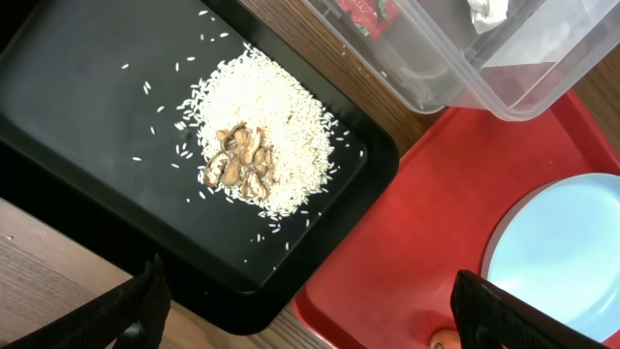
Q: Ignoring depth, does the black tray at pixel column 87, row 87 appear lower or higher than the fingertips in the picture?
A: In the picture, the black tray at pixel column 87, row 87 appears higher than the fingertips.
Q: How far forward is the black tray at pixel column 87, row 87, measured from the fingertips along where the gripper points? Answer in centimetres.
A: About 15.4 cm along the axis.
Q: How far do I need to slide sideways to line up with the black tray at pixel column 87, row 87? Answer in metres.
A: 0.157 m to the left or so.
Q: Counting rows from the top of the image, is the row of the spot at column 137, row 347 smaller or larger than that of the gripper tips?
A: The row number is larger for the spot at column 137, row 347.
